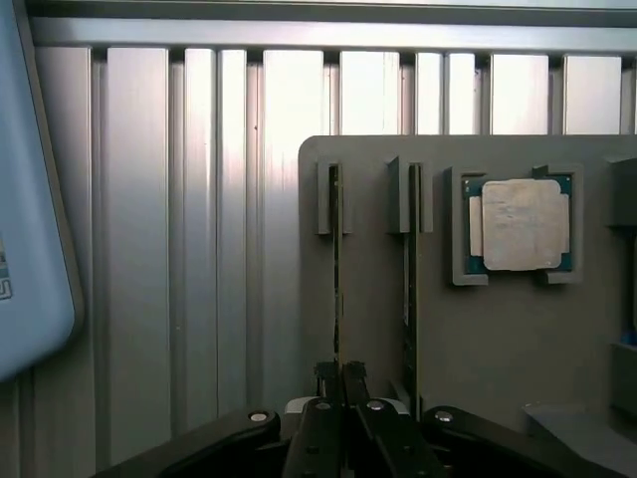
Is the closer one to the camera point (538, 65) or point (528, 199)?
point (528, 199)

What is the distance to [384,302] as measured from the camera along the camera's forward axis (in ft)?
0.655

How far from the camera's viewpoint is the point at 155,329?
0.202 m

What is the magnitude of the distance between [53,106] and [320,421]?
0.204m

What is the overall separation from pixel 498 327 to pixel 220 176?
0.535 feet

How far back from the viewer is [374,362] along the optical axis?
7.86 inches

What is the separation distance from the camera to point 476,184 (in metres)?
0.188

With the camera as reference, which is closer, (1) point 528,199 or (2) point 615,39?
(1) point 528,199

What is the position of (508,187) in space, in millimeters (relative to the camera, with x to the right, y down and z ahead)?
(91, -27, 186)

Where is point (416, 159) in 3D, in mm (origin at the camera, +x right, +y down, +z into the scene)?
(50, -43, 198)

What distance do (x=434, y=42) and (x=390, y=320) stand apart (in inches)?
5.79

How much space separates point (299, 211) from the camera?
0.201 metres

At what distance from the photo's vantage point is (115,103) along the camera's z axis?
0.200 meters

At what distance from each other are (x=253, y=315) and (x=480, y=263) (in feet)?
0.382

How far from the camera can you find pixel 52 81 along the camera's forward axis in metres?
0.198

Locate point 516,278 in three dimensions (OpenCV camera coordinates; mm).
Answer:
(102, 18, 200)

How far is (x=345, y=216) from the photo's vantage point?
0.184 m

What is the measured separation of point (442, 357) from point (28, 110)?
0.226 metres

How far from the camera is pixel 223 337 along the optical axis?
0.668ft

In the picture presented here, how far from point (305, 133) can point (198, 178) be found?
60 millimetres
